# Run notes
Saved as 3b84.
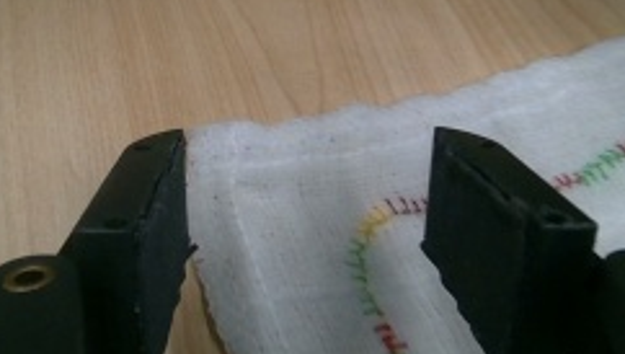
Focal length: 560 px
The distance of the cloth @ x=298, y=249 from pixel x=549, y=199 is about 0.06 meters.
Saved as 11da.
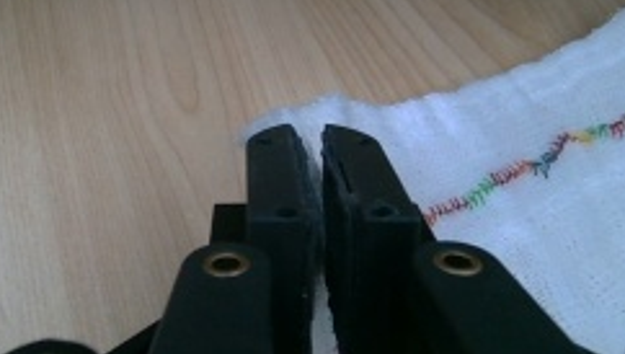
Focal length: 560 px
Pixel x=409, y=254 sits 0.08 meters from the camera.
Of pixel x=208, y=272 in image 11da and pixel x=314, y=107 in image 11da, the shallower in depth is pixel x=208, y=272 in image 11da.
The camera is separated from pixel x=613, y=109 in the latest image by 0.19 meters.
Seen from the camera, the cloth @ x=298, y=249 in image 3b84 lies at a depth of 0.12 meters.
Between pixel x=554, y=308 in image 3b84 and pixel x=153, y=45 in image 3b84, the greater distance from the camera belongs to pixel x=153, y=45 in image 3b84.
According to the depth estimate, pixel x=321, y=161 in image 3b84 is 0.13 meters from the camera.
